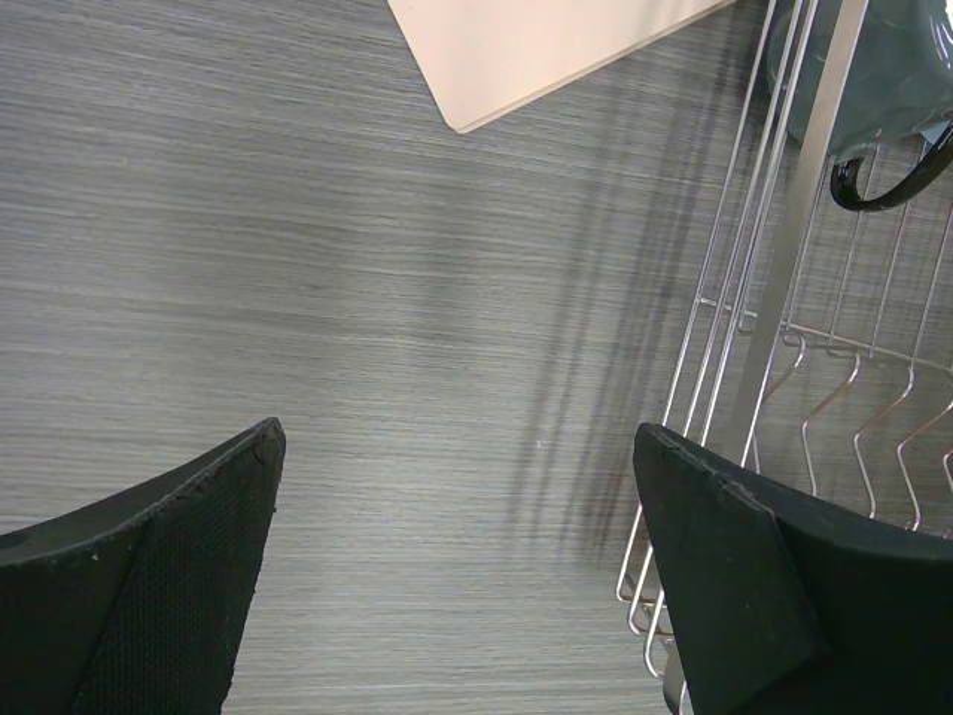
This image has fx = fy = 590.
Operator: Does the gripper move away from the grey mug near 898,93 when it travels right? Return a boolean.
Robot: false
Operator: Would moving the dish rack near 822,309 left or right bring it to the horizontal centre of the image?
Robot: left
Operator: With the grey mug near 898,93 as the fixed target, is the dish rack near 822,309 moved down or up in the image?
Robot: up
